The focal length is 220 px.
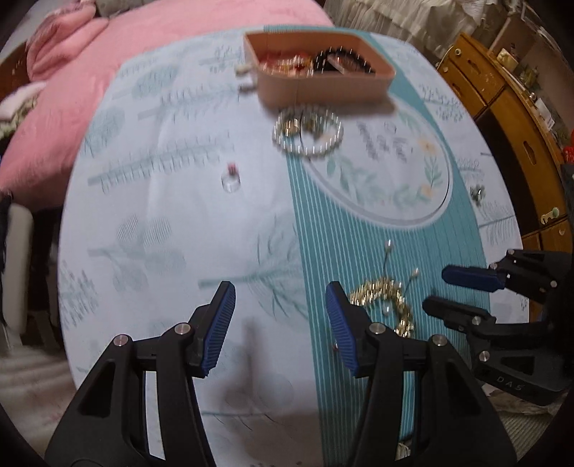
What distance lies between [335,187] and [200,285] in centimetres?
14.7

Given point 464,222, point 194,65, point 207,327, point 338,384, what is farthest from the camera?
point 194,65

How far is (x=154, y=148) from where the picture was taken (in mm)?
205

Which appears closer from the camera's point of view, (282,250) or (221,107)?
(282,250)

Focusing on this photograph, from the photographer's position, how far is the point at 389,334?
0.072 metres

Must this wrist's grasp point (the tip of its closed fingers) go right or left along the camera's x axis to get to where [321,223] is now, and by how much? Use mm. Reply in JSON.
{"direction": "right", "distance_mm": 35}

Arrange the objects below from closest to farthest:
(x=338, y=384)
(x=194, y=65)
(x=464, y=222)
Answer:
1. (x=338, y=384)
2. (x=464, y=222)
3. (x=194, y=65)

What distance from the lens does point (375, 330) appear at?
7.4cm

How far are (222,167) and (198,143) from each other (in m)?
0.043

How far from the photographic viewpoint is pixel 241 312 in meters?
0.164

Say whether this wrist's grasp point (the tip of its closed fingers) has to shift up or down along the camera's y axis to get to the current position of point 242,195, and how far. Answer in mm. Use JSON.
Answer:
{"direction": "up", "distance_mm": 62}

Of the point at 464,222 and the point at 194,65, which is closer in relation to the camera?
the point at 464,222

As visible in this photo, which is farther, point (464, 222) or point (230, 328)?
point (464, 222)

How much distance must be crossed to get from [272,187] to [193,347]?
0.496ft

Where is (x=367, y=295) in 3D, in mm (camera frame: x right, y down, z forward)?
(71, 57, 169)

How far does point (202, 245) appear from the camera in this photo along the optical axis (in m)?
0.177

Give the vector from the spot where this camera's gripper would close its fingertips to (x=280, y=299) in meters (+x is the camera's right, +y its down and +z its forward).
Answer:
(-0.001, 0.023, 0.038)

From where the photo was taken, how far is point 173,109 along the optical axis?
222 mm

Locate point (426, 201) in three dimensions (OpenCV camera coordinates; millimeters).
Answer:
(155, -27, 199)

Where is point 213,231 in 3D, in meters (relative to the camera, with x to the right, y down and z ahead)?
(-0.057, 0.004, 0.181)

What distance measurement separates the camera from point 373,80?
19.7 cm

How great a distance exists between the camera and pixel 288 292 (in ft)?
0.557

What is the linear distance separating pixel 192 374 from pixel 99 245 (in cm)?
19.5

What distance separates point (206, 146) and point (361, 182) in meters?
0.158

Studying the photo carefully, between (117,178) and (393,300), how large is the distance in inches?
12.12

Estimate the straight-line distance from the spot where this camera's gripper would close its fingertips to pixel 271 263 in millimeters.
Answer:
46

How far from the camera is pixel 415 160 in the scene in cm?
21.4
